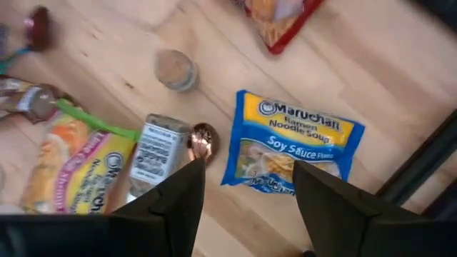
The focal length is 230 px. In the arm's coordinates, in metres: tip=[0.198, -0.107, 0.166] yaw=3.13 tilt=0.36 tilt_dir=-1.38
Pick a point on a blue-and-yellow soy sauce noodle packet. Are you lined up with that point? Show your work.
Blue-and-yellow soy sauce noodle packet: pixel (290, 154)
Where the gripper would land: (248, 146)
Gap right in the picture: about 0.042 m
Gap up in the picture: about -0.008 m
Picture right, in the arm's axes = (cos(yaw), sin(yaw)) = (cos(3.13), sin(3.13)) = (-1.000, 0.012)
Picture up, in the arm's axes = (-sin(yaw), cos(yaw)) = (-0.012, -1.000)
Move = gap right * picture right + gap up * picture up = 0.042 * (-1.000, 0.012) + (-0.008) * (-0.012, -1.000) = (-0.042, 0.009) m
Target = tip + move = (0.198, -0.107) + (-0.042, 0.009) = (0.156, -0.098) m
Length of the move = sqrt((-0.042)^2 + 0.009^2) = 0.043 m
Lined up (within 0.02 m)? 0.043 >= 0.02, so no
